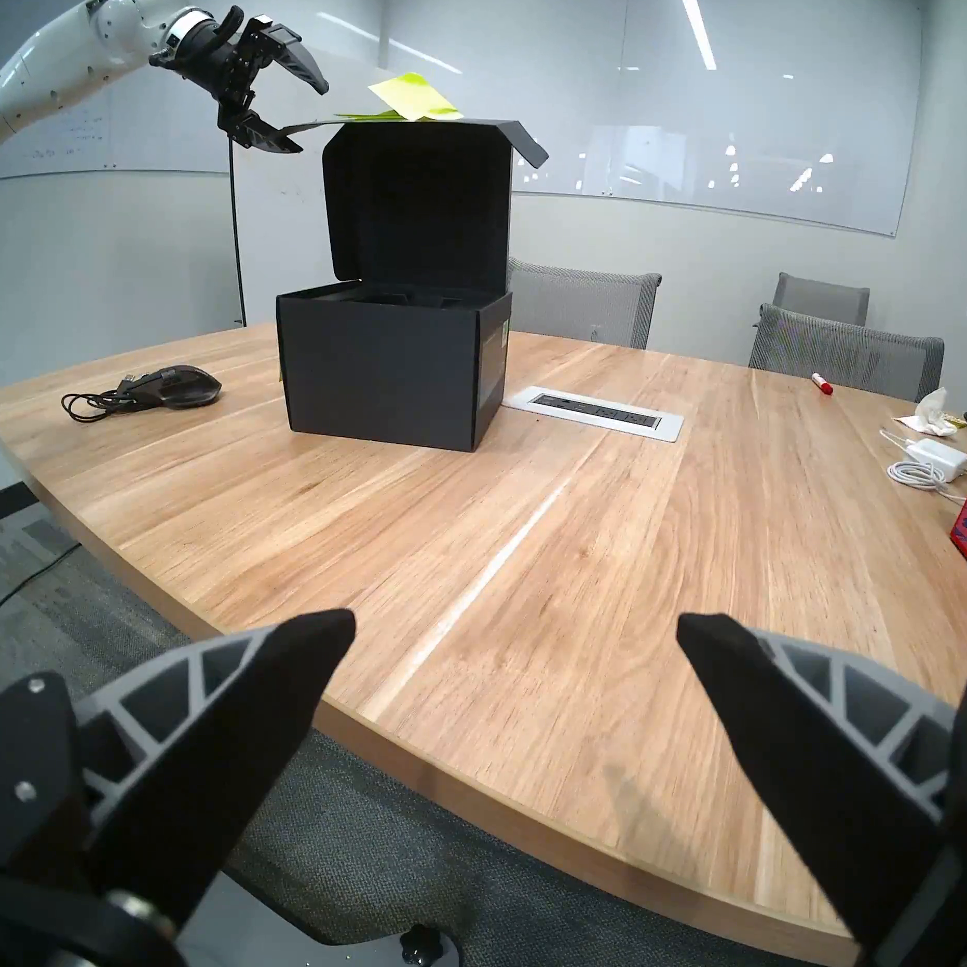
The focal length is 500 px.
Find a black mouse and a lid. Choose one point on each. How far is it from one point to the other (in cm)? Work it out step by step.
Black mouse: pixel (177, 384), depth ~ 62.2 cm
Lid: pixel (417, 191), depth ~ 61.3 cm
Difference across the image ~ 40.1 cm
Depth difference = 62.2 - 61.3 = 0.9 cm
Distance = sqrt(difference across the image**2 + depth difference**2) = sqrt(40.1**2 + 0.9**2) = 40.1 cm
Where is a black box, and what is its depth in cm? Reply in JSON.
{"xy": [394, 352], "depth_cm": 52.2}
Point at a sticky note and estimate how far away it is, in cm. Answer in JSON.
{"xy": [408, 95], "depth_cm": 47.1}
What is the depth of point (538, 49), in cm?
248.8
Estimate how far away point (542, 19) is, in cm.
241.0
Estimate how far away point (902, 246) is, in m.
2.138
